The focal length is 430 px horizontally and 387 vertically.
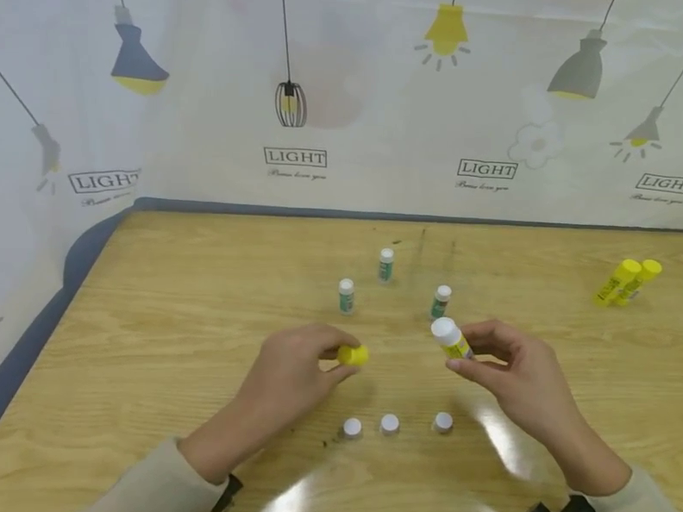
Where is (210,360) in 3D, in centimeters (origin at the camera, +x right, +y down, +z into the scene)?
(-16.4, 14.8, 57.9)

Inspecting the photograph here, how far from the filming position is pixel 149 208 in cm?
76.1

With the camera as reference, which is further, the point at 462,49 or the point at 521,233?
the point at 521,233

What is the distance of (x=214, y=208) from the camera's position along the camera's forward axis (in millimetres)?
745

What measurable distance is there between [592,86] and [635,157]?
15.3 cm

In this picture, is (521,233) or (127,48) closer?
(127,48)

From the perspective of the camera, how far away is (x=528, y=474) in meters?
0.467

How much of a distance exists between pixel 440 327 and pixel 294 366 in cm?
13.9

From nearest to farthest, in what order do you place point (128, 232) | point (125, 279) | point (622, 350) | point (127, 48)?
point (127, 48) → point (622, 350) → point (125, 279) → point (128, 232)

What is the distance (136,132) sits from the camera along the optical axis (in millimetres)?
605

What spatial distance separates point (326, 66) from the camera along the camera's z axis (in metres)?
0.544

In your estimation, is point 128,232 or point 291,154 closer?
point 291,154

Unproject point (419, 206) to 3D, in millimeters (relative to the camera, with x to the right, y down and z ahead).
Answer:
(133, -92, 716)

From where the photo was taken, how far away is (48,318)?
0.618 m

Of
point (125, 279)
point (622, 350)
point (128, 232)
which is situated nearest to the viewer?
point (622, 350)

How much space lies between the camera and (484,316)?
0.604 metres

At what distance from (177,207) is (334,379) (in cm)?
46.6

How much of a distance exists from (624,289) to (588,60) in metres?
0.346

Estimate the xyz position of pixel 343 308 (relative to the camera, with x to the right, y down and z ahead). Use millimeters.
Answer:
(4, 78, 593)

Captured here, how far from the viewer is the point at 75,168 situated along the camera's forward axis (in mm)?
615

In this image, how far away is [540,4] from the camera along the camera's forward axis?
1.534 ft

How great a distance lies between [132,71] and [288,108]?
0.598 ft

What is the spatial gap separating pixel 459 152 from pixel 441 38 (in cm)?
18.5
